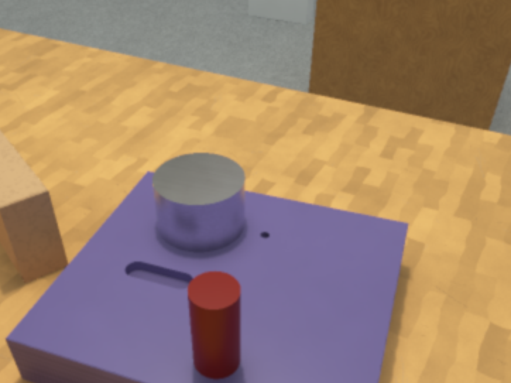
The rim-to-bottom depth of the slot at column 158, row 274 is 0.6 centimetres.
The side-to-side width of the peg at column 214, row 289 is 2.1 centimetres.
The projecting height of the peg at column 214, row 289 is 4.5 centimetres.
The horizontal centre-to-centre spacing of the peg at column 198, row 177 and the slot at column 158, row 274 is 4.8 centimetres.
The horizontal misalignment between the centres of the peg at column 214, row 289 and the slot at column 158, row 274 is 6.4 centimetres.
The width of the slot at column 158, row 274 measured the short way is 1.2 centimetres.
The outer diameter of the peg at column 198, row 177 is 5.1 centimetres.
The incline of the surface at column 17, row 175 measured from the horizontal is 0°.
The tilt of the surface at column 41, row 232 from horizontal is 90°.
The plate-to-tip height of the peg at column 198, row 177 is 3.2 centimetres.
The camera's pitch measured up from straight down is 55°.
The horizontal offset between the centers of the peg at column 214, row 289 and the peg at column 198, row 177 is 9.9 centimetres.
